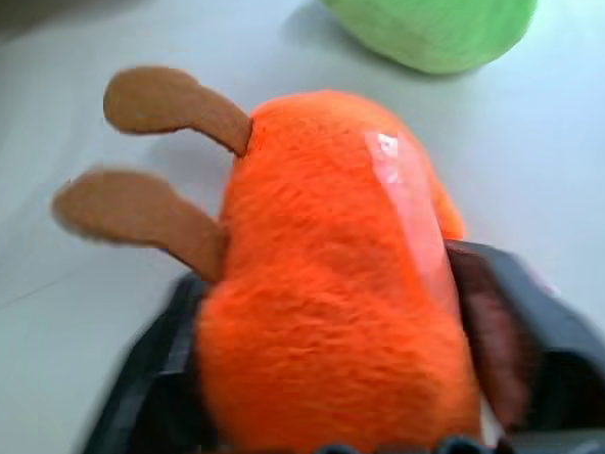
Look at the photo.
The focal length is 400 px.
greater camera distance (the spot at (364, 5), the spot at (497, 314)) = the spot at (364, 5)
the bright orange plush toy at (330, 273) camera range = 7 centimetres
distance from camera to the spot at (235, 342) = 6 centimetres
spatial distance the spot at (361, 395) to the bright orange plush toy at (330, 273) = 2 centimetres
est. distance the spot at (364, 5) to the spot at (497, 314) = 11 centimetres
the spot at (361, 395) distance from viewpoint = 6 centimetres
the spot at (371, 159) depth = 8 centimetres
